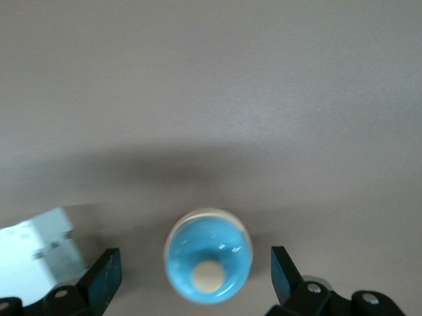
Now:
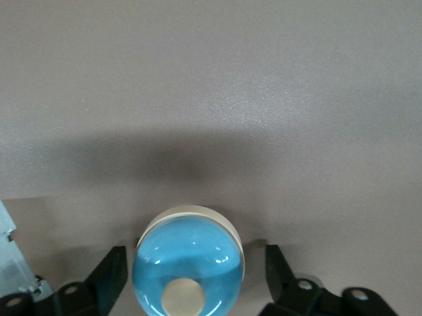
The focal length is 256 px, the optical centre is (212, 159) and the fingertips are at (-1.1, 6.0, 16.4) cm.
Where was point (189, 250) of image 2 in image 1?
[210, 242]
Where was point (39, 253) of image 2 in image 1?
[91, 248]
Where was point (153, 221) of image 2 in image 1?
[180, 221]
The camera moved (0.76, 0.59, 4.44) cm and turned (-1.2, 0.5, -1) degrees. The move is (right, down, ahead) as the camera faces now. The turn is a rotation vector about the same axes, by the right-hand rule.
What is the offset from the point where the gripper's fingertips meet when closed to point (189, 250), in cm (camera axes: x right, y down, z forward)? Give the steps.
Same point in image 1: (210, 242)
Lens distortion: small
Without the rotation = (210, 242) rotated by (1.2, -0.5, 1) degrees = (206, 236)
Shift in x = 206 - 189 = 17 px
Pixels from centre = 206 - 212 = -6 px
Depth = (focal length · move right - pixels from centre · move ahead) / shift = (256 · 0.76 - (-6) · 4.44) / 17 = (194.56 - (-26.64)) / 17 = 221.2 / 17 = 13.0 cm
Right of the camera = (x - centre x) · depth / focal length = (189 - 212) · 13.0 / 256 = -1.2 cm
Down from the camera = (y - centre y) · depth / focal length = (250 - 159) · 13.0 / 256 = 4.6 cm
Offset = (right, down, depth) - fingertips = (-1.2, 4.6, 13.0) - (-1.1, 6.0, 16.4) = (-0.1, -1.4, -3.4) cm
Between the fingers? maybe
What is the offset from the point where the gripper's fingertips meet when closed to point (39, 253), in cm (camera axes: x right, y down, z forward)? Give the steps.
Same point in image 1: (91, 248)
Lens distortion: small
Without the rotation = (91, 248) rotated by (1.2, -0.5, 1) degrees = (88, 240)
Shift in x = 88 - 39 = 49 px
Pixels from centre = 88 - 212 = -124 px
Depth = (focal length · move right - pixels from centre · move ahead) / shift = (256 · 0.76 - (-124) · 4.44) / 49 = (194.56 - (-550.56)) / 49 = 745.12 / 49 = 15.2 cm
Right of the camera ≈ -10.4 cm
Down from the camera ≈ 5.7 cm
Offset = (right, down, depth) - fingertips = (-10.4, 5.7, 15.2) - (-1.1, 6.0, 16.4) = (-9.3, -0.3, -1.2) cm
Between the fingers? no
